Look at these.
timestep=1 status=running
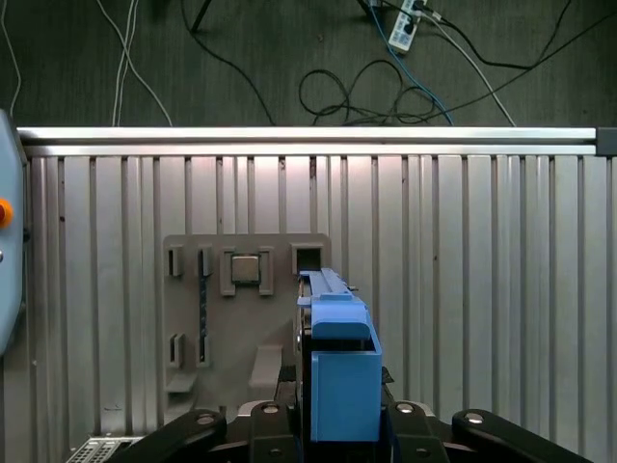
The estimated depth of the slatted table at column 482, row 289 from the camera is 50 cm.
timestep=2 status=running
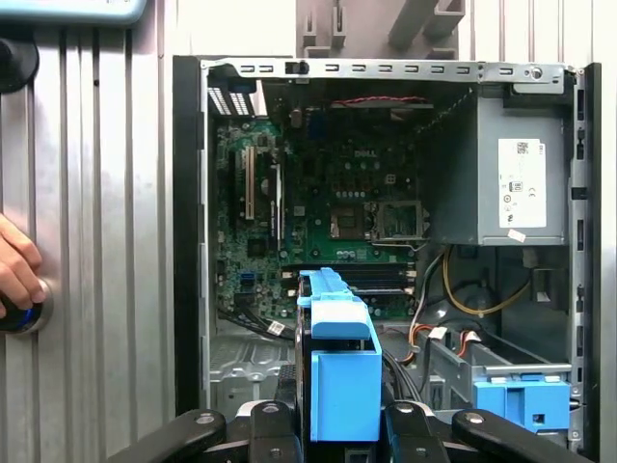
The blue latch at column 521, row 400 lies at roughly 33 cm from the camera.
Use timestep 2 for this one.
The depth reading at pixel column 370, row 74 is 31 cm.
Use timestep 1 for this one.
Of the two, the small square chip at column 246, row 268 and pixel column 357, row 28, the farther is pixel column 357, row 28.
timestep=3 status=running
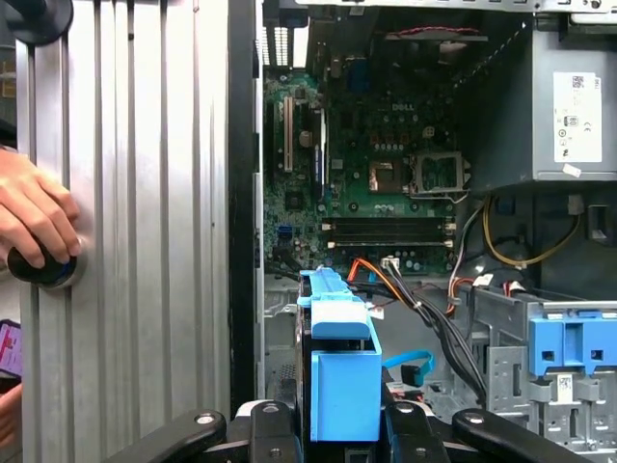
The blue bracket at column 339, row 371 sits 11 cm from the camera.
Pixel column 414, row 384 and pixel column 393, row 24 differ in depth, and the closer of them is pixel column 414, row 384.
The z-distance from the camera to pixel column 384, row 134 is 46 cm.
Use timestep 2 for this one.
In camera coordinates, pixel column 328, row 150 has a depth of 47 cm.
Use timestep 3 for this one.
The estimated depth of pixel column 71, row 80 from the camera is 47 cm.
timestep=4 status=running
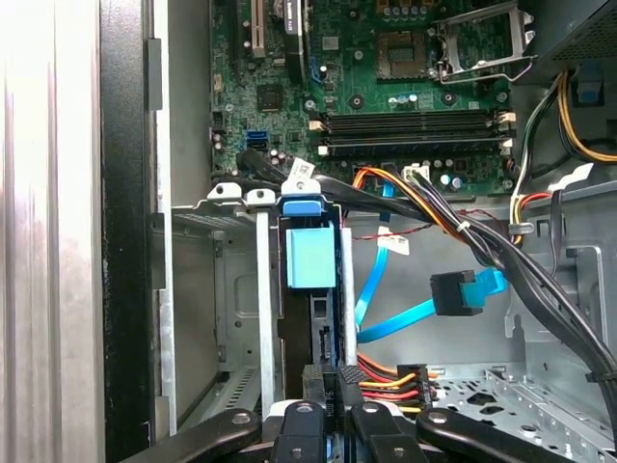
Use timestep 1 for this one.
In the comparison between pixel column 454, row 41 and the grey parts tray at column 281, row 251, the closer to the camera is the grey parts tray at column 281, row 251.
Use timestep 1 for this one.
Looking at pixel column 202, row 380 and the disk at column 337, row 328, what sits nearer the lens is the disk at column 337, row 328.
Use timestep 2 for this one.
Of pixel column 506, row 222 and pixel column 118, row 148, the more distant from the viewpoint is pixel column 118, row 148.
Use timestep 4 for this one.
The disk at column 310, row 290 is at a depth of 17 cm.
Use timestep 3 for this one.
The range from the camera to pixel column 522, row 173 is 34 cm.
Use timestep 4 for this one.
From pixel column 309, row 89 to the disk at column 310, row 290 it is 21 cm.
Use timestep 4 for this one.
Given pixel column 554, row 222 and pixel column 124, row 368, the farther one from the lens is pixel column 554, row 222.
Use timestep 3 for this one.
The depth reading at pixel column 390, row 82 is 46 cm.
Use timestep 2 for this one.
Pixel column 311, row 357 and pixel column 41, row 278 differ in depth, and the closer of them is pixel column 311, row 357.
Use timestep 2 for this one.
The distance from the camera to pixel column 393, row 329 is 47 cm.
